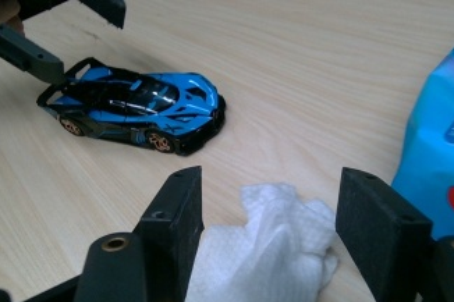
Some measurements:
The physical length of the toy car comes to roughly 154 millimeters.
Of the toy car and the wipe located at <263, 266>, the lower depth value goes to the wipe.
